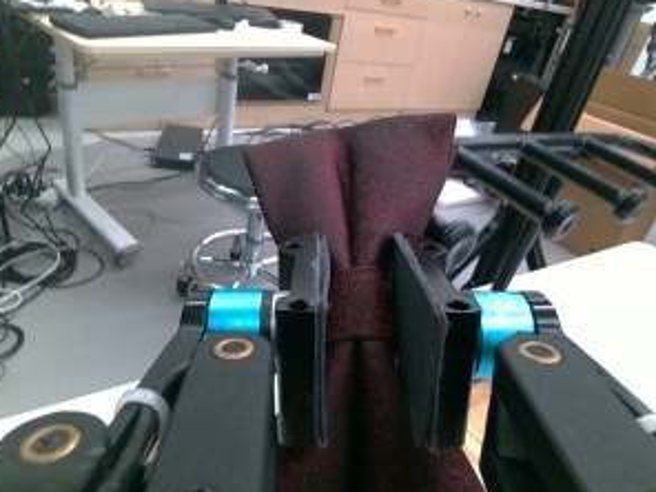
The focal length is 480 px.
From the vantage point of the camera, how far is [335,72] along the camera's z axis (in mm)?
2716

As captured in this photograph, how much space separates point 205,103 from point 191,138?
0.50m

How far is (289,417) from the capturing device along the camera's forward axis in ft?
0.27

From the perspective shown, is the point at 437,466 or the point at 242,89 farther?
the point at 242,89

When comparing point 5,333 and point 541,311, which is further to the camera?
point 5,333

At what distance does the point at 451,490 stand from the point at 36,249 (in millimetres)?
1563

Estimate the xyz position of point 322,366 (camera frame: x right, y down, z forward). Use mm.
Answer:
(-1, 20, 81)

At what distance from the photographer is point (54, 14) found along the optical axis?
3.684 ft

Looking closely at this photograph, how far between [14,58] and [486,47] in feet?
8.95

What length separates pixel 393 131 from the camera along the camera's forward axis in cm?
12.1

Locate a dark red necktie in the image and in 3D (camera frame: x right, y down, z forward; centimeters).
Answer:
(364, 196), at (0.9, -1.2, 11.9)

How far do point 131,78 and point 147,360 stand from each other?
94.3cm

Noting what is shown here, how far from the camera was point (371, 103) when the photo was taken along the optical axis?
2967mm

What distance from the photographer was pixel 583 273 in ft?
1.72

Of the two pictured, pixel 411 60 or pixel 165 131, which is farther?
pixel 411 60

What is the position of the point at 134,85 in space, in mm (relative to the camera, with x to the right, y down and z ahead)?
(-636, -526, 1559)

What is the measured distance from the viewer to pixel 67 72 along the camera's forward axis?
1.37 meters

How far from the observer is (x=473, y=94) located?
11.114 ft
